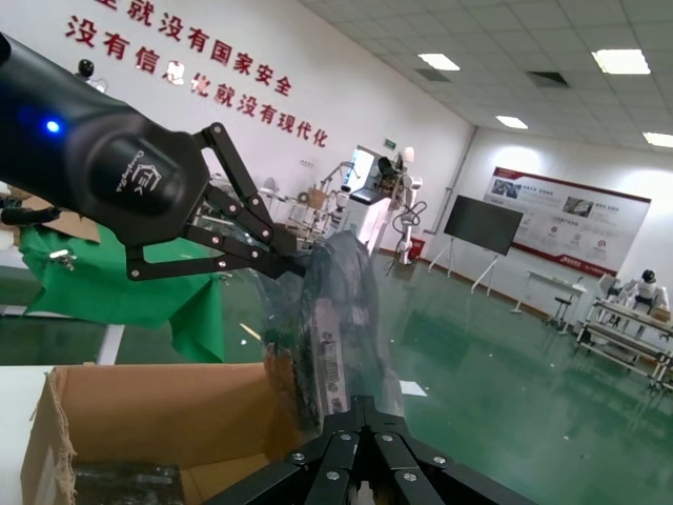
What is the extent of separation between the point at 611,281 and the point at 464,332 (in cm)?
329.0

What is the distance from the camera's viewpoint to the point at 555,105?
20.322 feet

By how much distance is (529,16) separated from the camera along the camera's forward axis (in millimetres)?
4443

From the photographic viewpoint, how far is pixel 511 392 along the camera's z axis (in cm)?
346.8

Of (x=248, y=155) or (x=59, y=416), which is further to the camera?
(x=248, y=155)

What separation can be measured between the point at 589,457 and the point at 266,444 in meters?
3.003

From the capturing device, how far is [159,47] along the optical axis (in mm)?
5284

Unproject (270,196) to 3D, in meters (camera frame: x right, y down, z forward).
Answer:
(-1.020, -0.887, 6.206)

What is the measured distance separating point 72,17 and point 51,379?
596.7cm

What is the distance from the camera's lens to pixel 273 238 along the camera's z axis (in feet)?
0.918

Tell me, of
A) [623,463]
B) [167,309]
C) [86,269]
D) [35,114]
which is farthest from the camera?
[623,463]

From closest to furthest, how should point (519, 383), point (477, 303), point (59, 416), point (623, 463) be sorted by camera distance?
point (59, 416), point (623, 463), point (519, 383), point (477, 303)

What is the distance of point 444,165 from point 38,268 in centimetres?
768.8

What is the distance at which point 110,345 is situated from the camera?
1397 mm

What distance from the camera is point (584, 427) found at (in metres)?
3.265

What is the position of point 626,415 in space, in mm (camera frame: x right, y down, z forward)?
(2773, 1542, 3929)

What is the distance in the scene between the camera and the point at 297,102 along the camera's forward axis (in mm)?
6297

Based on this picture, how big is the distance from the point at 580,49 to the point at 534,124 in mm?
2549

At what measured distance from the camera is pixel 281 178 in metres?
6.458

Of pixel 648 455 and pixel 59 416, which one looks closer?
pixel 59 416

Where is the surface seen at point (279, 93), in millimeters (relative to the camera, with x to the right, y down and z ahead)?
(-890, -2424, 6147)

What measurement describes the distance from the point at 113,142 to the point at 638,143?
794.9 centimetres

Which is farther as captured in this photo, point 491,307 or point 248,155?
point 491,307
